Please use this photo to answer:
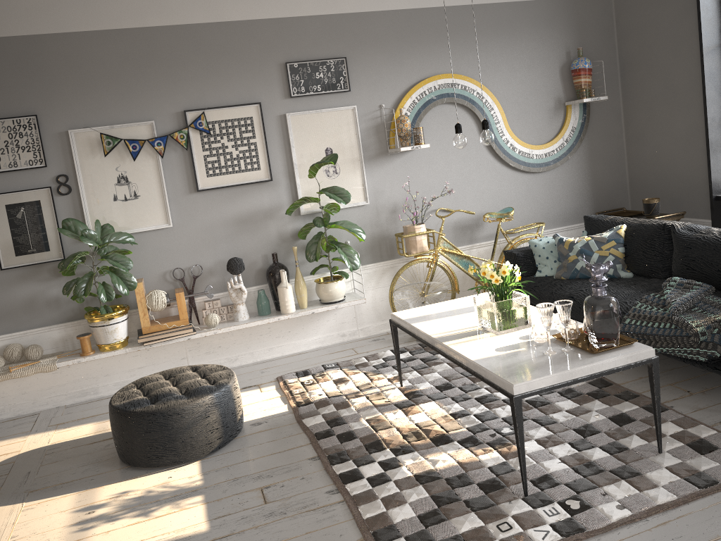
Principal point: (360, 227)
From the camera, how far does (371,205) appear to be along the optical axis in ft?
16.9

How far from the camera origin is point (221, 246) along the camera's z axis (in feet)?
15.8

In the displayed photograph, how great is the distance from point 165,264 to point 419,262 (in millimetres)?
1997

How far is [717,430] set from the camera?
2.93 metres

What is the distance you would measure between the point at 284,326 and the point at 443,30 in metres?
2.78

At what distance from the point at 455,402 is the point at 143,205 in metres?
2.63

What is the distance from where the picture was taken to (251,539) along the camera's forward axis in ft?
8.51

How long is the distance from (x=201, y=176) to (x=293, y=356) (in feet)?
5.16

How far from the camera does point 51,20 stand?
14.2 ft

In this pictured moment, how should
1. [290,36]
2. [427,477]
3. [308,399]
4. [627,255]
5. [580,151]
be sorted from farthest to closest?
[580,151]
[290,36]
[627,255]
[308,399]
[427,477]

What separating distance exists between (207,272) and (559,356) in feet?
9.47

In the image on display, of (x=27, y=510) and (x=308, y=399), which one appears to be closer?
(x=27, y=510)

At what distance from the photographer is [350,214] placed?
5.10 metres

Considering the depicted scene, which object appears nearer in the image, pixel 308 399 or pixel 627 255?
pixel 308 399

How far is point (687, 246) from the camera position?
12.7ft

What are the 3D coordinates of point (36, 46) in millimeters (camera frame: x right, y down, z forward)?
(-2245, -1258, 4314)

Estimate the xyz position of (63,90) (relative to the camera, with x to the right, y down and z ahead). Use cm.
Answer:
(-210, -97, 439)

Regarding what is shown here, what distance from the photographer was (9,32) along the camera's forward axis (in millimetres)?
4261

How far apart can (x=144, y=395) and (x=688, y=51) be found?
4761 mm

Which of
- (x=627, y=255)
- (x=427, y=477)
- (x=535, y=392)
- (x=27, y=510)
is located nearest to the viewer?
(x=535, y=392)

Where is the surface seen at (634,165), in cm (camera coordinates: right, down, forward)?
(255, -58, 578)

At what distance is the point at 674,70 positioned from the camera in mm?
5173
